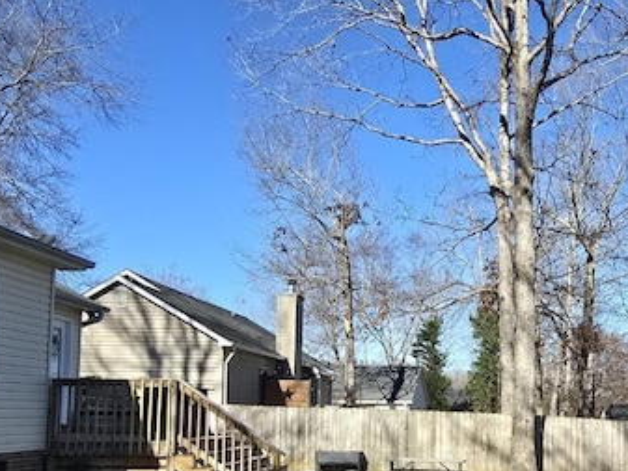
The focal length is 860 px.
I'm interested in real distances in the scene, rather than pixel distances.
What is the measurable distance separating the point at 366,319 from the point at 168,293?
50.8 feet

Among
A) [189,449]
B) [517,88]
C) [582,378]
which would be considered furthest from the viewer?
[582,378]

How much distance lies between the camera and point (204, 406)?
10902 mm

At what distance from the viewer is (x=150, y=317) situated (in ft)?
81.1

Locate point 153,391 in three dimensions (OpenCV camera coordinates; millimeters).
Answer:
(-2025, 2010, 11218)

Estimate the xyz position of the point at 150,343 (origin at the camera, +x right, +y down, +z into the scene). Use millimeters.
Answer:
(-4531, 3051, 24666)

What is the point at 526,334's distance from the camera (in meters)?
16.2

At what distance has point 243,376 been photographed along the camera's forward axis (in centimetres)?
2548

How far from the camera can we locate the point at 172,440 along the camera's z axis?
10.8 meters

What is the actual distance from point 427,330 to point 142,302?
2656 centimetres

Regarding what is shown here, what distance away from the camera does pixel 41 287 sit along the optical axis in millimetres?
11272

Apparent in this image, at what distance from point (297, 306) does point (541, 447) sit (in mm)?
11646

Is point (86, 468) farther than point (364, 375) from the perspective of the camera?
No

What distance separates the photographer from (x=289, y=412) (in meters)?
19.6

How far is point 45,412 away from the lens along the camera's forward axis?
1124 cm

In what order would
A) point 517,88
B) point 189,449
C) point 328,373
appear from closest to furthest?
1. point 189,449
2. point 517,88
3. point 328,373

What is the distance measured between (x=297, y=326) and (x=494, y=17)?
13546 mm

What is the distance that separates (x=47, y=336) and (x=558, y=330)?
22.5 meters

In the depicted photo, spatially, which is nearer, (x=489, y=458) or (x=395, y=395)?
(x=489, y=458)

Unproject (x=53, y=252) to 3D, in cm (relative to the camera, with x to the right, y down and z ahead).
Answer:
(-308, 22, 1076)

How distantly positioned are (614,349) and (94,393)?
31.4 metres

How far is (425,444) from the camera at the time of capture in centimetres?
1856

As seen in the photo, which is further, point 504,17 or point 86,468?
point 504,17
